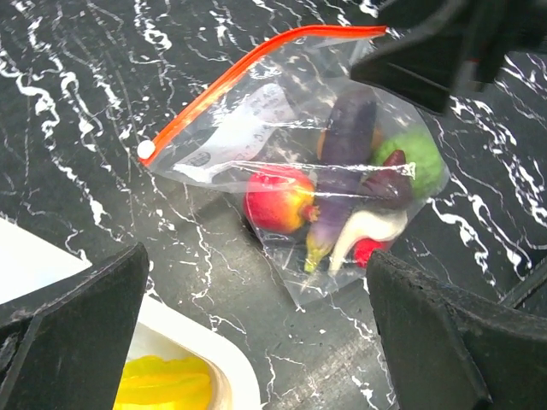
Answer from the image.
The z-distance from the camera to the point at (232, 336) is 37.1 cm.
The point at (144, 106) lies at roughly 44.9 cm from the camera.
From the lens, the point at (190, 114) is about 32.3 cm away.
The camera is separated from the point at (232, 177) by 38.1 cm.
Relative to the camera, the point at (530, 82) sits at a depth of 54.4 cm.
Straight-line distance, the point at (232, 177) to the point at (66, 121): 22.2 cm.
